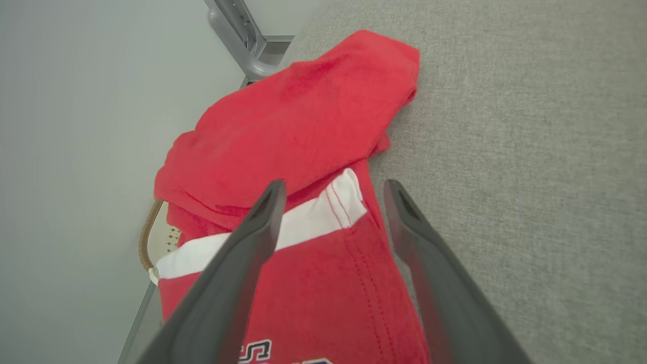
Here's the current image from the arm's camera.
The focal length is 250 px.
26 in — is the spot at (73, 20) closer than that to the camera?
Yep.

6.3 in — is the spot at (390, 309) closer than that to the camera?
Yep.

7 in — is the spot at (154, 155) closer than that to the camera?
Nope.

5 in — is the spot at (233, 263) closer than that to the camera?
Yep.

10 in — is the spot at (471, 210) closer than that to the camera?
Yep.

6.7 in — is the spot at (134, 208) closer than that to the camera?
Nope.

